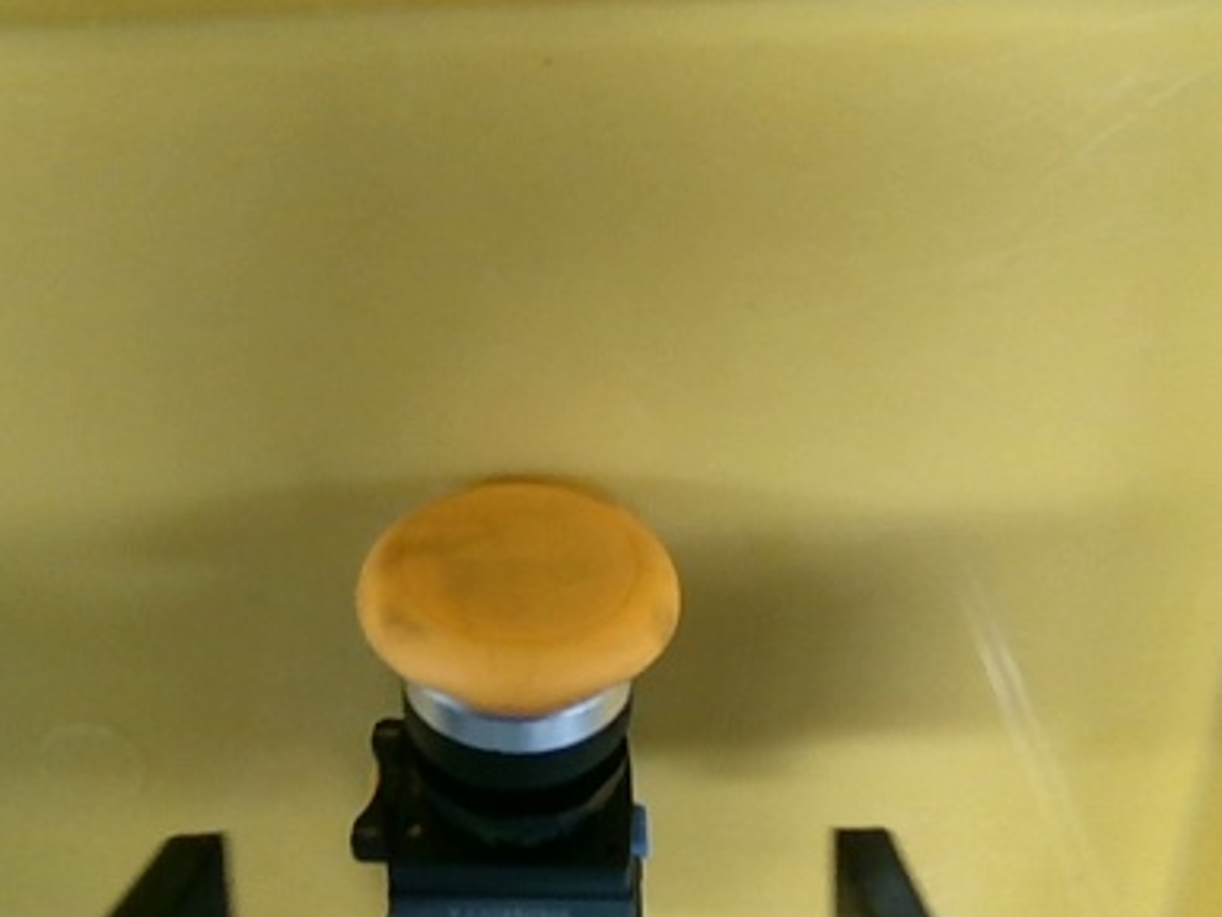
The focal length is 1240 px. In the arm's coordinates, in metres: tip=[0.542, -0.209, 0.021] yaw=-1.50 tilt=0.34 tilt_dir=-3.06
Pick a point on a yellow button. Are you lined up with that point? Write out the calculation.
Yellow button: pixel (517, 593)
Where the gripper would land: (530, 870)
Error right in the picture ≈ -0.001 m
Error up in the picture ≈ 0.041 m
Picture right, in the arm's axes = (cos(yaw), sin(yaw)) = (cos(-1.50), sin(-1.50)) = (0.071, -0.997)
Picture up, in the arm's axes = (-sin(yaw), cos(yaw)) = (0.997, 0.071)
Move = error right × picture right + error up × picture up = -0.001 × (0.071, -0.997) + 0.041 × (0.997, 0.071) = (0.041, 0.004) m
Goal = tip + move = (0.542, -0.209) + (0.041, 0.004) = (0.583, -0.205) m
Length of the move = √(0.041² + 0.004²) = 0.041 m
Lined up (within 0.02 m)? 0.041 ≥ 0.02, so no
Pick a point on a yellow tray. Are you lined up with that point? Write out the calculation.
Yellow tray: pixel (1026, 179)
Where the gripper would land: (530, 870)
Error right in the picture ≈ 0.061 m
Error up in the picture ≈ 0.086 m
Picture right, in the arm's axes = (cos(yaw), sin(yaw)) = (cos(-1.50), sin(-1.50)) = (0.071, -0.997)
Picture up, in the arm's axes = (-sin(yaw), cos(yaw)) = (0.997, 0.071)
Move = error right × picture right + error up × picture up = 0.061 × (0.071, -0.997) + 0.086 × (0.997, 0.071) = (0.090, -0.055) m
Goal = tip + move = (0.542, -0.209) + (0.090, -0.055) = (0.632, -0.264) m
Length of the move = √(0.090² + (-0.055)²) = 0.105 m
Lined up (within 0.02 m)? 0.105 ≥ 0.02, so no
